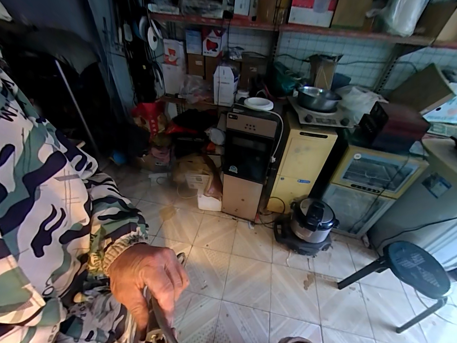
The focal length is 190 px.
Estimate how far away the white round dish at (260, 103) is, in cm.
110.0
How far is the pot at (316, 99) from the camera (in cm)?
108.6
